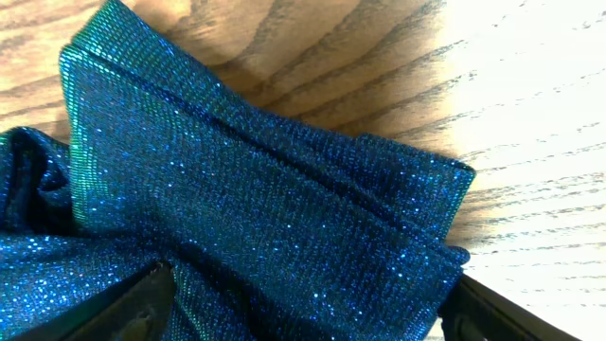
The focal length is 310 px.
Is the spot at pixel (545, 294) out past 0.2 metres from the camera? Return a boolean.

False

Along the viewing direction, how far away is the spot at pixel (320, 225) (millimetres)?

91 millimetres from the camera.

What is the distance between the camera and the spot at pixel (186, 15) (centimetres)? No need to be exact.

Around 10 centimetres.

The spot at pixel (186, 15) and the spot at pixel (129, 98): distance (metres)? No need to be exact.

Around 0.03 metres.

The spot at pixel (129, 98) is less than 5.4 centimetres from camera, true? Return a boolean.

False

